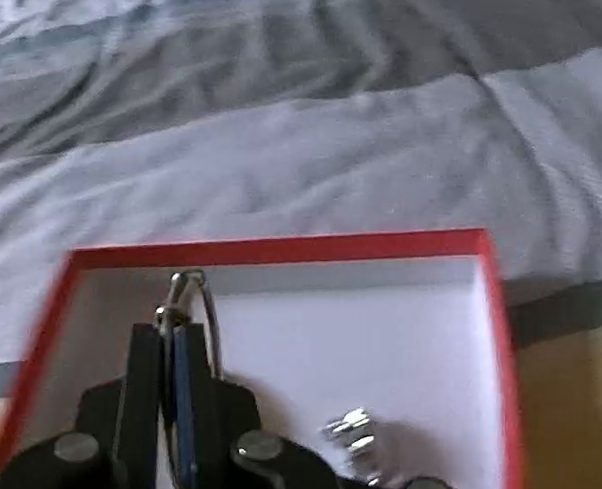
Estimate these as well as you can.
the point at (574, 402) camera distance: 20.9 cm
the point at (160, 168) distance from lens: 34.7 cm
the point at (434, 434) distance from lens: 21.6 cm
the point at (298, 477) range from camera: 7.4 cm
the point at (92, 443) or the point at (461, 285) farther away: The point at (461, 285)
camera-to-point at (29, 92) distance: 44.9 cm
